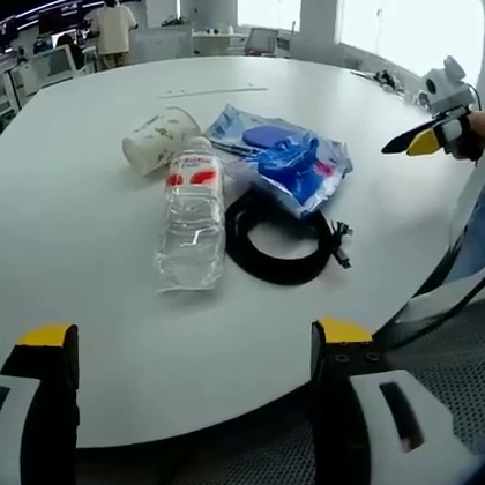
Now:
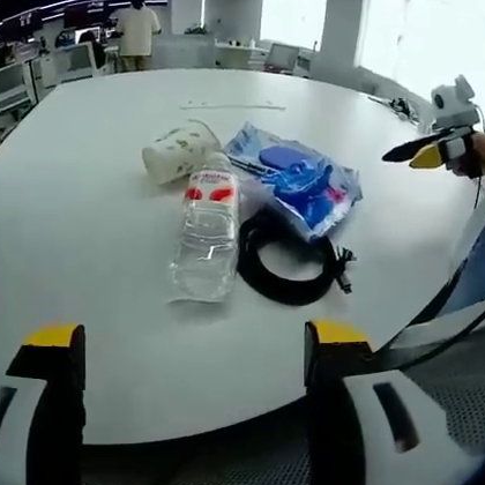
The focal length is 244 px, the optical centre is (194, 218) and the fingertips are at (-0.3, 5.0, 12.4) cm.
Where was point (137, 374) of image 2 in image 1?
[132, 372]
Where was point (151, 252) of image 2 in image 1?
[138, 244]
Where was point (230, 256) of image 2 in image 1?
[217, 240]
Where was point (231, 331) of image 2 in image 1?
[225, 319]
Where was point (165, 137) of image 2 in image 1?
[144, 127]
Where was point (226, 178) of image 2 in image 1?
[208, 160]
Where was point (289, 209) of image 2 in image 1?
[276, 186]
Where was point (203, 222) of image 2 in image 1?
[186, 206]
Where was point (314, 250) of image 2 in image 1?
[307, 226]
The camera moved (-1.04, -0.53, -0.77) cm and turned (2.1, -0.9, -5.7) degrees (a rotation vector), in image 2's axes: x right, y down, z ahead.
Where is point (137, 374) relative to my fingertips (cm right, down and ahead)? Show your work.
Same point in image 1: (132, 372)
Lens distortion: too large to triangulate
Estimated depth ≈ 14.8 cm
Right of the camera ≈ -4.2 cm
Down from the camera ≈ 11.4 cm
Offset = (right, down, depth) − fingertips = (-4.2, 11.4, 14.8) − (-0.3, 5.0, 12.4) = (-3.9, 6.4, 2.4) cm
Is that point where the fingertips would close? no
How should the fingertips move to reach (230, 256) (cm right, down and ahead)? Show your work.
Same point in image 1: (217, 240)
Lens distortion: small
With the camera's turn undone = (217, 240) rotated by (-2.1, 0.9, 5.7) degrees = (218, 251)
Disparity in x = 218 − 230 = -12 px
Pixels from centre = 218 − 194 = 24 px
Depth = (focal length × move right − pixels from centre × move ahead) ÷ disparity = (244 × (-1.04) − 24 × (-0.77)) ÷ (-12) = (-253.76 − (-18.48)) ÷ (-12) = -235.28 ÷ (-12) = 19.6 cm
Right of the camera = (x − centre x) × depth ÷ focal length = (230 − 194) × 19.6 ÷ 244 = 2.9 cm
Down from the camera = (y − centre y) × depth ÷ focal length = (256 − 218) × 19.6 ÷ 244 = 3.1 cm
Offset = (right, down, depth) − fingertips = (2.9, 3.1, 19.6) − (-0.3, 5.0, 12.4) = (3.2, -1.9, 7.2) cm
Is that point where the fingertips would close? no
